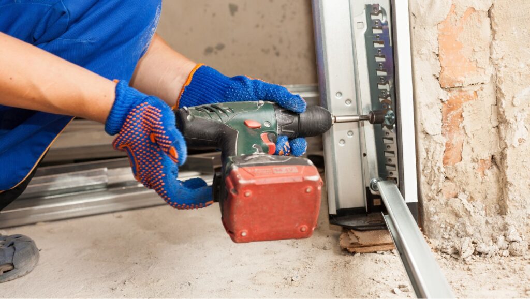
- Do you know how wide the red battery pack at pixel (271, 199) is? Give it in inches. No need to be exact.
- Roughly 4 inches.
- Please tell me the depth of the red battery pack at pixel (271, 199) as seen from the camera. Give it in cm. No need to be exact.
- Roughly 94 centimeters.
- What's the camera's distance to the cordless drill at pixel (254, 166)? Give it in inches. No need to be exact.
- Roughly 37 inches.
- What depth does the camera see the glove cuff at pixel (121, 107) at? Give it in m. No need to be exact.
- Roughly 1.00 meters.
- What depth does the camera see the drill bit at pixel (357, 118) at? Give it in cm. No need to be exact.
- Roughly 121 centimeters.
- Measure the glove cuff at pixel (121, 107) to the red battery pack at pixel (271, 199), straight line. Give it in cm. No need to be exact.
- Roughly 26 centimeters.
